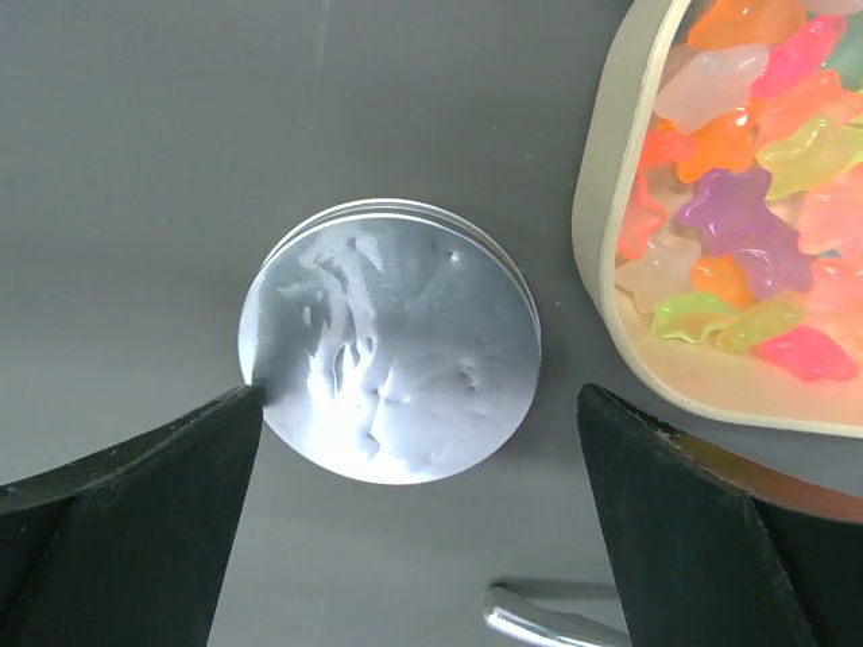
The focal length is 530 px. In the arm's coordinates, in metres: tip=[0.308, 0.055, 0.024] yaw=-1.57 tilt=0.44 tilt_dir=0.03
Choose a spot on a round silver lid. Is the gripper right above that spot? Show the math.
Round silver lid: pixel (391, 340)
Where the gripper would land: (418, 399)
Gap right in the image ≈ -0.006 m
Gap up in the image ≈ 0.020 m
Image right, in the arm's axes = (cos(yaw), sin(yaw)) = (cos(-1.57), sin(-1.57)) = (0.001, -1.000)
Image up, in the arm's axes = (-sin(yaw), cos(yaw)) = (1.000, 0.001)
Move = gap right × image right + gap up × image up = -0.006 × (0.001, -1.000) + 0.020 × (1.000, 0.001) = (0.020, 0.006) m
Goal = tip + move = (0.308, 0.055) + (0.020, 0.006) = (0.328, 0.061) m
Length of the move = √(0.020² + 0.006²) = 0.021 m
Lined up (within 0.02 m)? 0.021 ≥ 0.02, so no
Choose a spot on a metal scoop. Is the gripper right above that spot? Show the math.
Metal scoop: pixel (553, 623)
Where the gripper would land: (418, 399)
Gap right in the image ≈ 0.049 m
Gap up in the image ≈ -0.094 m
Image right, in the arm's axes = (cos(yaw), sin(yaw)) = (cos(-1.57), sin(-1.57)) = (0.001, -1.000)
Image up, in the arm's axes = (-sin(yaw), cos(yaw)) = (1.000, 0.001)
Move = gap right × image right + gap up × image up = 0.049 × (0.001, -1.000) + (-0.094) × (1.000, 0.001) = (-0.094, -0.049) m
Goal = tip + move = (0.308, 0.055) + (-0.094, -0.049) = (0.214, 0.006) m
Length of the move = √((-0.094)² + (-0.049)²) = 0.106 m
Lined up (within 0.02 m)? 0.106 ≥ 0.02, so no
